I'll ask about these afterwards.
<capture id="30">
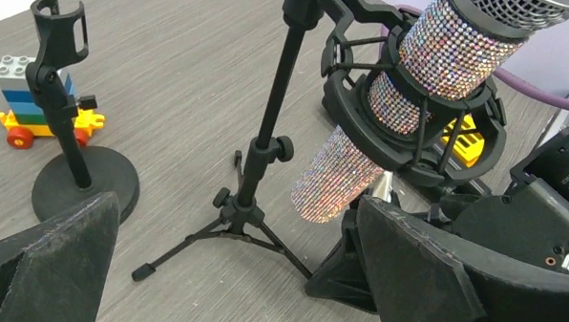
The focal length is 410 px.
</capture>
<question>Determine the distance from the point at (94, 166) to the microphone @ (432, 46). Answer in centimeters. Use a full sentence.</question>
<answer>The distance from the point at (94, 166) to the microphone @ (432, 46) is 37.8 centimeters.</answer>
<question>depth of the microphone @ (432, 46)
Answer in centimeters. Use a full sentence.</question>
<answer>In camera coordinates, the microphone @ (432, 46) has a depth of 19.8 centimeters.</answer>
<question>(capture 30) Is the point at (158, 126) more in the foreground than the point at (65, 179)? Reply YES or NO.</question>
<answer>NO</answer>
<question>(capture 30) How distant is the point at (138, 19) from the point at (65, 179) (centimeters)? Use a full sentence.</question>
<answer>Taking depth into account, the point at (65, 179) and the point at (138, 19) are 32.1 centimeters apart.</answer>
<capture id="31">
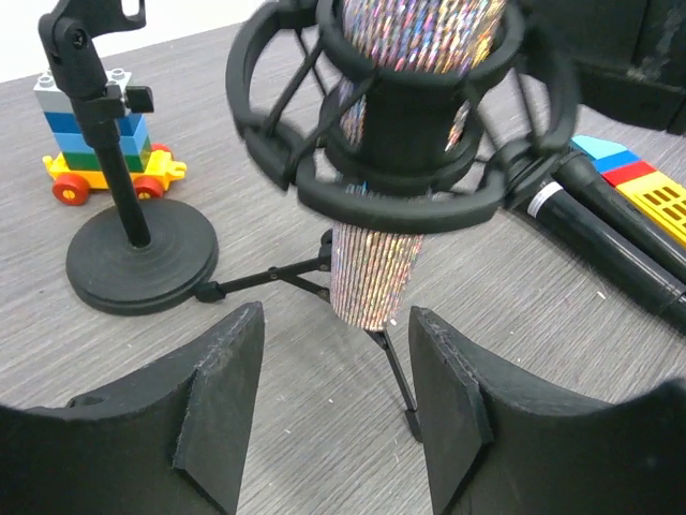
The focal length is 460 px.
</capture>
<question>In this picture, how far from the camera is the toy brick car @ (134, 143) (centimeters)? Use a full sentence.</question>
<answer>The camera depth at the toy brick car @ (134, 143) is 37.7 centimeters.</answer>
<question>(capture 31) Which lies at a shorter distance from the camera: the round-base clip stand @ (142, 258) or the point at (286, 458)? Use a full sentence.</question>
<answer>In the depth comparison of the round-base clip stand @ (142, 258) and the point at (286, 458), the closer one is the point at (286, 458).</answer>
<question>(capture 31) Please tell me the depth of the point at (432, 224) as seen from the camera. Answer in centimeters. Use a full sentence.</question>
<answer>The distance between the lens and the point at (432, 224) is 11.8 centimeters.</answer>
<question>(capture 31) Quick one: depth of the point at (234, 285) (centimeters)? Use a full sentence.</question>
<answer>From the lens, the point at (234, 285) is about 34.2 centimeters away.</answer>
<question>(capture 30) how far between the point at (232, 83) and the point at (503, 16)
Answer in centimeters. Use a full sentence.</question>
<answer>A straight line from the point at (232, 83) to the point at (503, 16) would be 43.8 centimeters long.</answer>
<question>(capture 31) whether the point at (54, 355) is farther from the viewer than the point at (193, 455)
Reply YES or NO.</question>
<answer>YES</answer>
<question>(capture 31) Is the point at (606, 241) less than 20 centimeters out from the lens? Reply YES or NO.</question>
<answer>NO</answer>
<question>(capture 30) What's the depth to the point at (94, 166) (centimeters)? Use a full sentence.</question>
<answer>The distance between the lens and the point at (94, 166) is 44.3 centimeters.</answer>
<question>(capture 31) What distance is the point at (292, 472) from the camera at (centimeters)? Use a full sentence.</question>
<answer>The point at (292, 472) is at a depth of 27.6 centimeters.</answer>
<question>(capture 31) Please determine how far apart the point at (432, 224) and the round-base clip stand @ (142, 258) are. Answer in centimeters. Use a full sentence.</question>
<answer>The point at (432, 224) and the round-base clip stand @ (142, 258) are 29.1 centimeters apart.</answer>
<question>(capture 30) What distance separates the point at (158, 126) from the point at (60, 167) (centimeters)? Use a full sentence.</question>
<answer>A string stretched from the point at (158, 126) to the point at (60, 167) would measure 13.0 centimeters.</answer>
